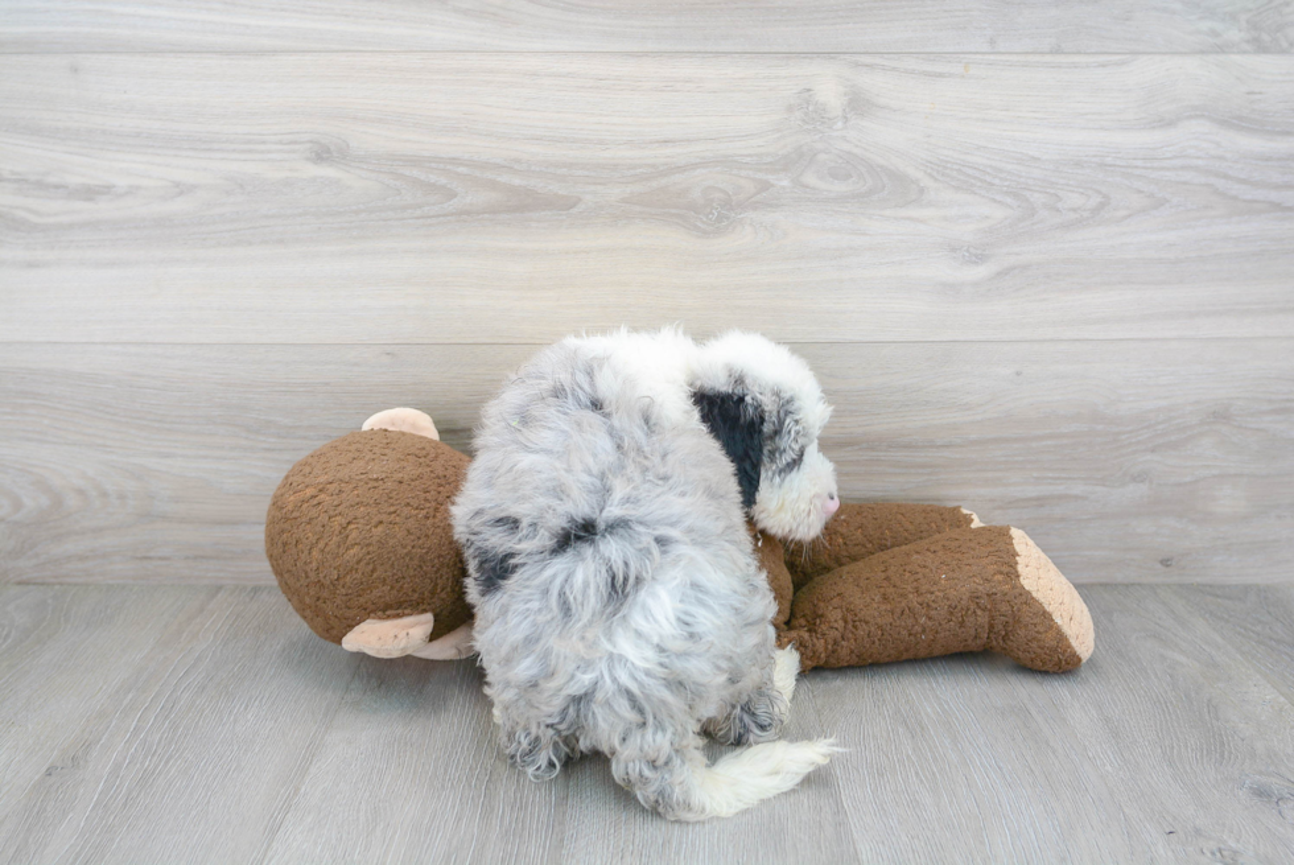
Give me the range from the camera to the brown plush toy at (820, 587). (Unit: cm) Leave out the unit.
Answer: 68.0
